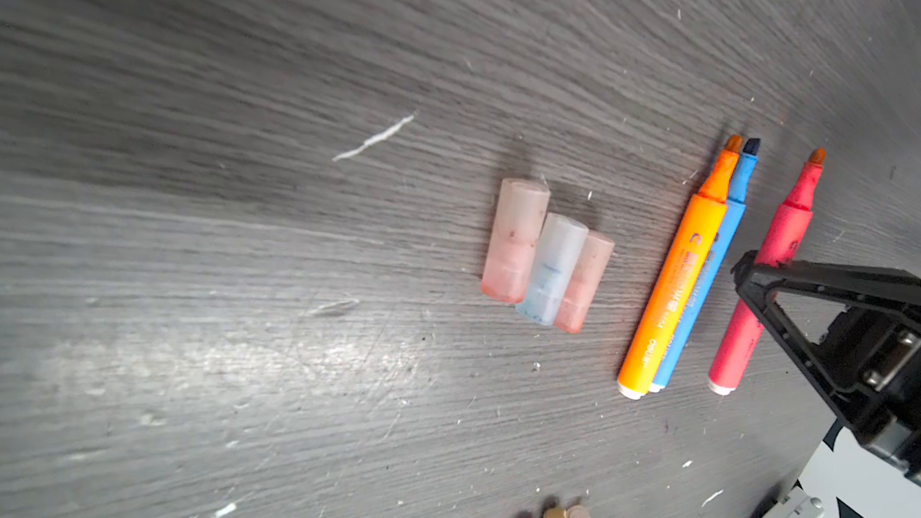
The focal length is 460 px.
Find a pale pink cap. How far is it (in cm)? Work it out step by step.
Location: (524, 196)
Edge pixels: (500, 300), (527, 180)
Size in the image = √((527 - 500)² + (300 - 180)²) = 123 px
Actual size ≈ 3.7 cm
Distance = focal length × actual size / size in the image = 460 × 3.7 / 123 = 13.8 cm
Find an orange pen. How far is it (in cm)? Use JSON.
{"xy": [707, 208], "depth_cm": 20.0}
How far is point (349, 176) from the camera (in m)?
0.12
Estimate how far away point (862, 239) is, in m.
0.36
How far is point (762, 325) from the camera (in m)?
0.24
